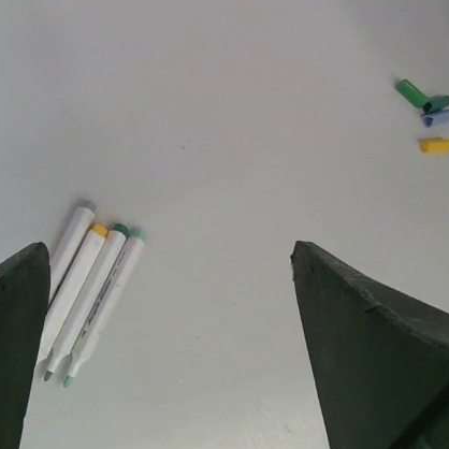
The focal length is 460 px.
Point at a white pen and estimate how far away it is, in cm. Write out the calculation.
Position in the image: (101, 312)
Endpoints: (64, 386), (142, 231)
Size in pixels = √((142 − 64)² + (386 − 231)²) = 174 px
Physical size ≈ 11.4 cm
Depth = focal length × physical size ÷ size in pixels = 460 × 11.4 ÷ 174 = 30.1 cm
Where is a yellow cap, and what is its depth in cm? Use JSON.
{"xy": [436, 145], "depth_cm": 43.1}
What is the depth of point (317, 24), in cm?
43.9
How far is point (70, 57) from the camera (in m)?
0.356
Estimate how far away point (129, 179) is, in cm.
34.3
